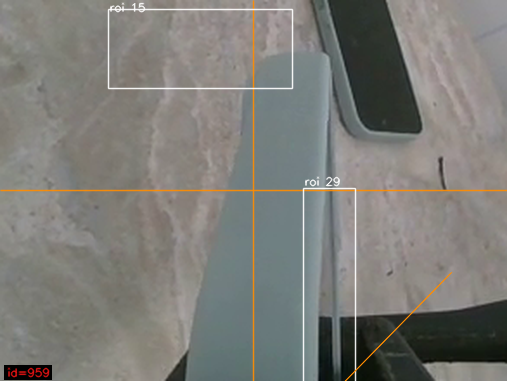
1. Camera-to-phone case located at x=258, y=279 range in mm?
67 mm
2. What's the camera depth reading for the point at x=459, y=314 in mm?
150 mm
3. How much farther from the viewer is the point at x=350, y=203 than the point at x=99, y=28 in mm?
80 mm
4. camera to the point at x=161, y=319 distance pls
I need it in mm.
300 mm
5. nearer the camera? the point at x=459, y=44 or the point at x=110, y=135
the point at x=110, y=135
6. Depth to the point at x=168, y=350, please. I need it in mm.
298 mm
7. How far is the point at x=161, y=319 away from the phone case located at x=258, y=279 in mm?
240 mm
